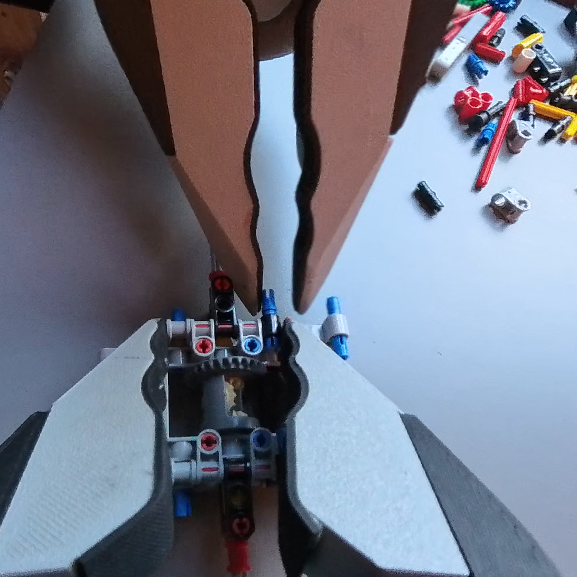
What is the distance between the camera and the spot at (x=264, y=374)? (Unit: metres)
Its depth is about 0.143 m.
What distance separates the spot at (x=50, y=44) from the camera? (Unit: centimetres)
Its depth is about 23.0 cm.
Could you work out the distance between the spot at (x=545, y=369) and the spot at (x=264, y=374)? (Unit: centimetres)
My estimate is 12.0 cm.
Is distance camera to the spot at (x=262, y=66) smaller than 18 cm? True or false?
false
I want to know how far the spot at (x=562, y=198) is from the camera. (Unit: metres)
I'd say 0.238 m.
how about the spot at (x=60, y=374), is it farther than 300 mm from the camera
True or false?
false
